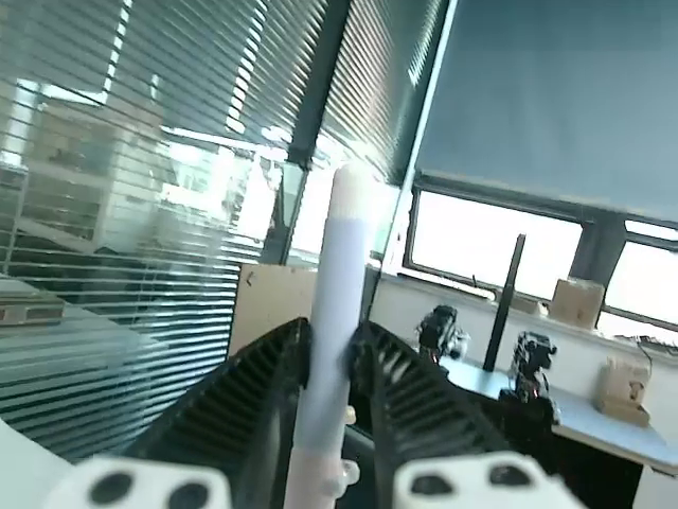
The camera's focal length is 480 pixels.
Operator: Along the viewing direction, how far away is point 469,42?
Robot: About 203.5 centimeters
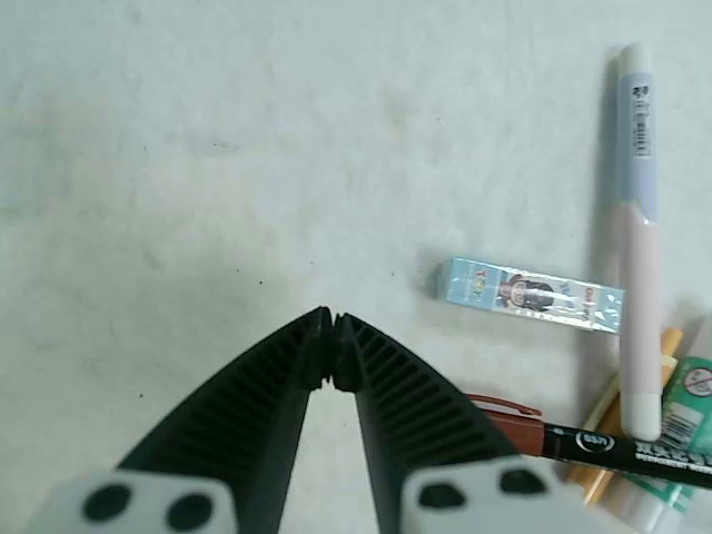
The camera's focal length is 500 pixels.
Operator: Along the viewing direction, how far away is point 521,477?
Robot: About 7.5 centimeters
